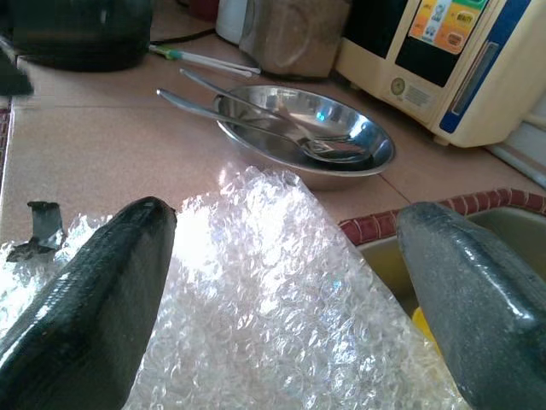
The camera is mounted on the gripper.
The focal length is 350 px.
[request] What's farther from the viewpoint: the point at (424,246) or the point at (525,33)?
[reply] The point at (525,33) is farther.
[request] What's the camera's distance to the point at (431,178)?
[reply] The camera is 33.8 cm from the point at (431,178).
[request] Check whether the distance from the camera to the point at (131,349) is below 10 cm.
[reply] yes
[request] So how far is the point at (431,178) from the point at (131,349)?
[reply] It comes to 33.3 cm.
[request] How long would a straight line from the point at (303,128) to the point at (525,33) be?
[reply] Best guess: 20.7 cm.
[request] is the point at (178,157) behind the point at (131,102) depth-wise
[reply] no
